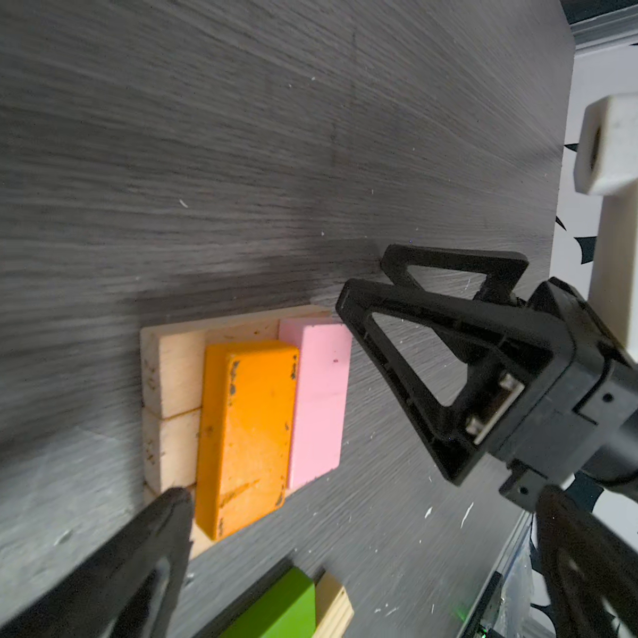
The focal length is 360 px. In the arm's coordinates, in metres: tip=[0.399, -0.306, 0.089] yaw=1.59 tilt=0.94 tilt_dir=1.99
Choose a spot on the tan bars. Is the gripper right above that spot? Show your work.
Tan bars: pixel (174, 376)
Going straight down, the gripper lands at: (253, 452)
Offset right in the picture: about -0.018 m
Offset up in the picture: about 0.026 m
Picture right, in the arm's axes = (cos(yaw), sin(yaw)) = (cos(1.59), sin(1.59)) = (-0.019, 1.000)
Picture up, in the arm's axes = (-sin(yaw), cos(yaw)) = (-1.000, -0.019)
Move = offset right * picture right + offset up * picture up = -0.018 * (-0.019, 1.000) + 0.026 * (-1.000, -0.019) = (-0.026, -0.018) m
Goal = tip + move = (0.399, -0.306) + (-0.026, -0.018) = (0.373, -0.324) m
Distance to move = sqrt((-0.026)^2 + (-0.018)^2) = 0.032 m
Lined up (within 0.02 m)? 0.032 >= 0.02, so no
